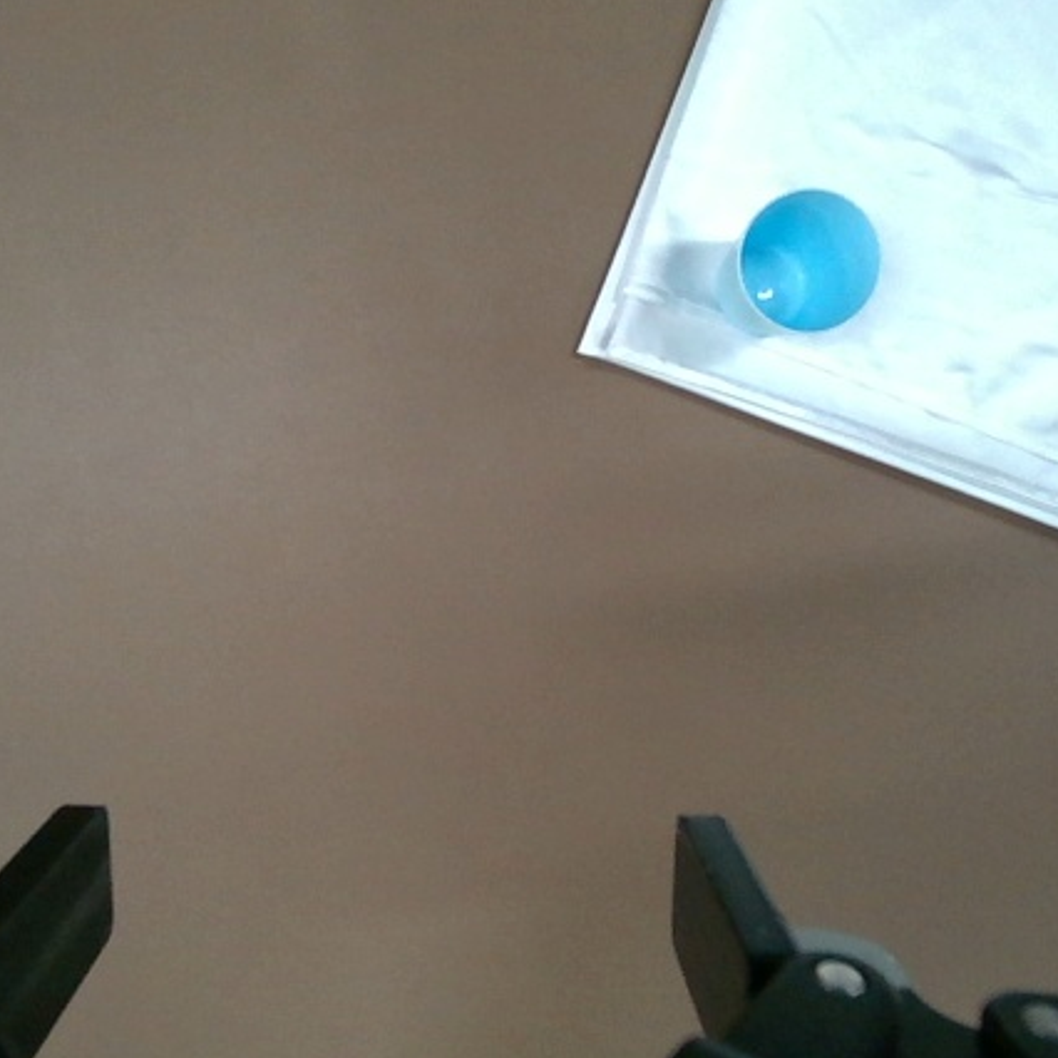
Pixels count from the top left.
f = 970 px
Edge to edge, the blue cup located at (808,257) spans 8.0 cm.
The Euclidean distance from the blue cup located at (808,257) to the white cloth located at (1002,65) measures 17.9 cm.
